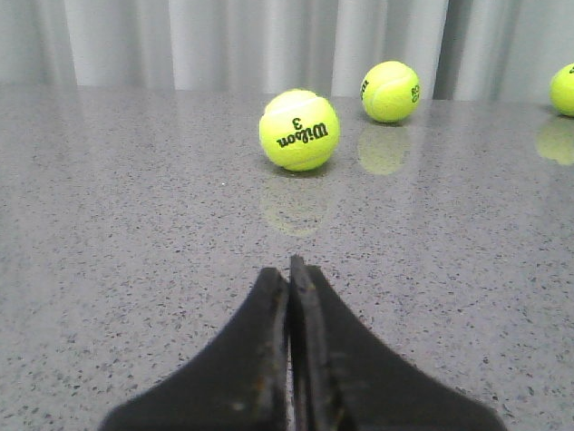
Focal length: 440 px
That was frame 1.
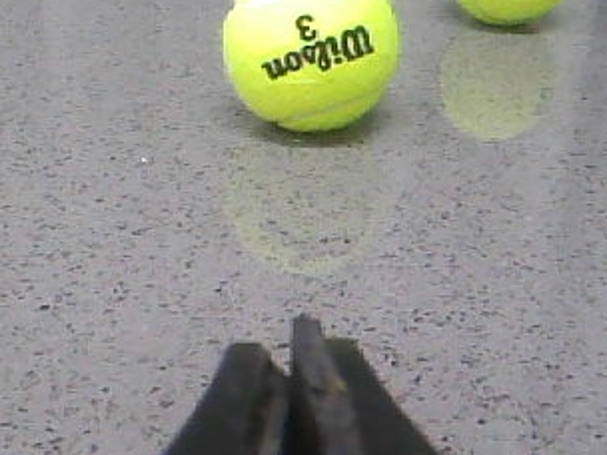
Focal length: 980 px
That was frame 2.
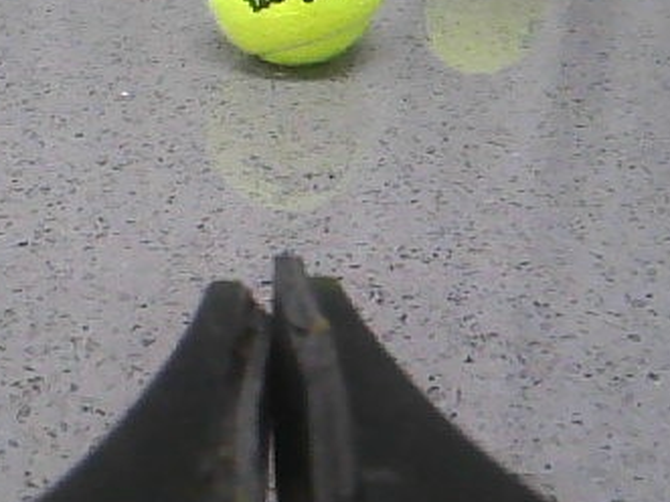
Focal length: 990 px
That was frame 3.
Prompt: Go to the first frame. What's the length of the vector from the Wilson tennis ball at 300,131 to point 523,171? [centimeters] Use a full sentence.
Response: Taking depth into account, the Wilson tennis ball at 300,131 and point 523,171 are 20.4 centimetres apart.

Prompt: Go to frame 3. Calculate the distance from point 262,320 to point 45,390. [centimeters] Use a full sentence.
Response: The real-world distance between point 262,320 and point 45,390 is approximately 11.9 centimetres.

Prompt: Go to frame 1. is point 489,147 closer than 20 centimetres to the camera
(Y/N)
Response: N

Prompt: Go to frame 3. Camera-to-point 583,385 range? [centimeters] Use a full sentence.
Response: The distance between the lens and point 583,385 is 23.2 centimetres.

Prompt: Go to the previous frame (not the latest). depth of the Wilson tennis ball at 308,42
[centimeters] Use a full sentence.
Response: The camera sees the Wilson tennis ball at 308,42 at a depth of 34.4 centimetres.

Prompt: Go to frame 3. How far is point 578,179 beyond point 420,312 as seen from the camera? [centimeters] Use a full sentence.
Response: From the viewpoint, point 578,179 is farther than point 420,312 by approximately 6.2 centimetres.

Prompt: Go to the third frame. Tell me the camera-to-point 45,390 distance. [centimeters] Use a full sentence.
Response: The z-distance from the camera to point 45,390 is 21.8 centimetres.

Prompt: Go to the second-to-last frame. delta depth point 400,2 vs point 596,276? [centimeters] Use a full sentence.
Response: Point 400,2 is farther from the camera than point 596,276 by 26.2 centimetres.

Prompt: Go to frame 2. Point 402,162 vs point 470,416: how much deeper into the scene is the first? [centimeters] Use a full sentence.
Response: Depth-wise, point 402,162 exceeds point 470,416 by 12.5 centimetres.

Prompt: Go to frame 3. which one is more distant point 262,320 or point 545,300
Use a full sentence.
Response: Between point 262,320 and point 545,300, the object deeper in the scene is point 545,300.

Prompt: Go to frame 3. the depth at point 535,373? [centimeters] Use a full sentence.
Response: The depth of point 535,373 is 23.4 centimetres.

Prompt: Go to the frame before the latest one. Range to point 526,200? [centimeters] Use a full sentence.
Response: In camera coordinates, point 526,200 has a depth of 33.5 centimetres.

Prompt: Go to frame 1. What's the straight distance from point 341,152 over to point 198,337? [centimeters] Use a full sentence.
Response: The distance of point 341,152 from point 198,337 is about 26.1 centimetres.

